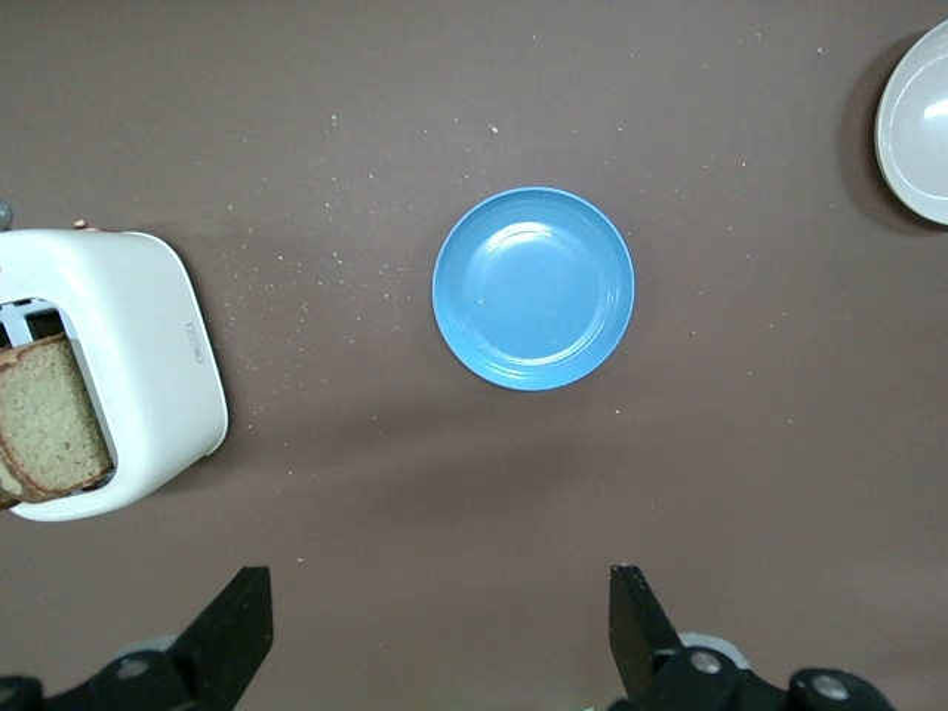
Since the toaster won't move, the blue plate at x=535, y=277 must go to the left in the image to meet it.
To reach the slice, the blue plate at x=535, y=277 would have to move horizontally in the image, toward the left.
Vertical direction of the blue plate at x=535, y=277 from the slice in the frame: up
The vertical direction in the picture that takes the slice to the toaster is up.
